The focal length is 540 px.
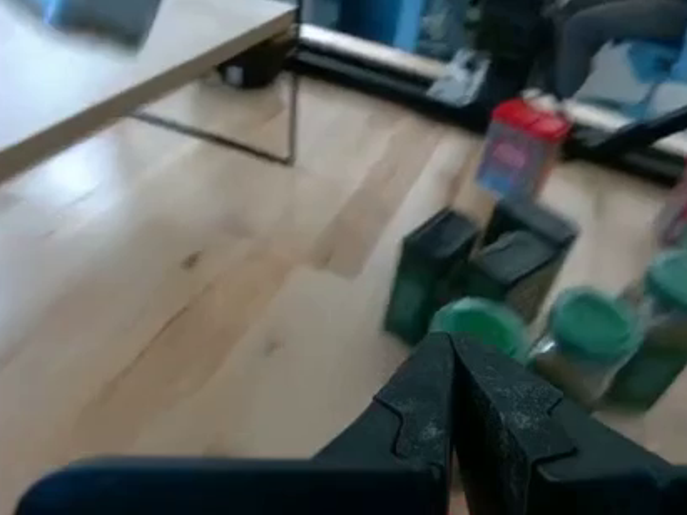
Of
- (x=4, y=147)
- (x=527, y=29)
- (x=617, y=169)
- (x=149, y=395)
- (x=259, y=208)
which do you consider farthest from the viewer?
(x=617, y=169)

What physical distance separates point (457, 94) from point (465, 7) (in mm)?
2266

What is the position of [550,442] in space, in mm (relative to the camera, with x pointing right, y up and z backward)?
(24, -21, -60)

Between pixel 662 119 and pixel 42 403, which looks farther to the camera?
pixel 662 119

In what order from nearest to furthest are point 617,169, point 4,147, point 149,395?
1. point 4,147
2. point 149,395
3. point 617,169

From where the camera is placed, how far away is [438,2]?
2.343 m

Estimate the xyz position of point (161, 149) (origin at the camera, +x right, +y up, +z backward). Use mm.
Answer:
(-171, 102, -531)

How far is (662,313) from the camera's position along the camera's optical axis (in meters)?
0.291

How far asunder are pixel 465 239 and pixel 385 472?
0.307 m

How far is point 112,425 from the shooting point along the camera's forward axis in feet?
1.005

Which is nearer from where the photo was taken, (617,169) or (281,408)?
(281,408)

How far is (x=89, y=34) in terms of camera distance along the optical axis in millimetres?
211

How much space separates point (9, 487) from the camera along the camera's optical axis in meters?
0.276

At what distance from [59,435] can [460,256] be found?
0.803ft

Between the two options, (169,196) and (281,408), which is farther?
(169,196)

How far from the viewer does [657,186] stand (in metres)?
0.597

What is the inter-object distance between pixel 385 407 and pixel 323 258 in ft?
1.194

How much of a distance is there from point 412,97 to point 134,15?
490mm

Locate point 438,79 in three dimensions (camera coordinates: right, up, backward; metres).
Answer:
(0.127, 0.237, -0.713)

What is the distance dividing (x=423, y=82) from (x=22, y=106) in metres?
0.523

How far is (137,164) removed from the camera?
1.659 feet

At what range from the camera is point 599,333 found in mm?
249

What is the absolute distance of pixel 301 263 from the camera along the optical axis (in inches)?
16.78
